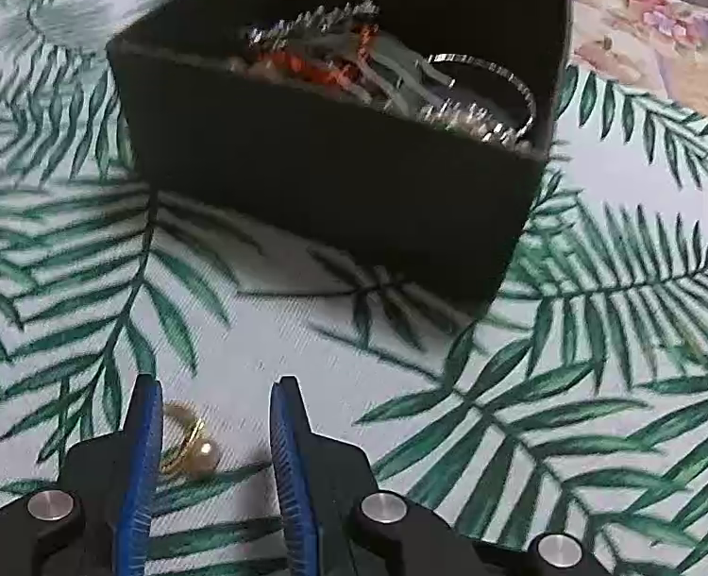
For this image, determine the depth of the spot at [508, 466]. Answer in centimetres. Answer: 14.2 centimetres
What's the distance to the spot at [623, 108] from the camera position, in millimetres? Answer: 248 millimetres
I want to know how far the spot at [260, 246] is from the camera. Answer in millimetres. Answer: 180 millimetres
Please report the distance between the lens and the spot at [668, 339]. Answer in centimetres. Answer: 16.9 centimetres
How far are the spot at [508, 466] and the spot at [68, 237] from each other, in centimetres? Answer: 15.3 centimetres
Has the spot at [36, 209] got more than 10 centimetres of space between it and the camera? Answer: yes
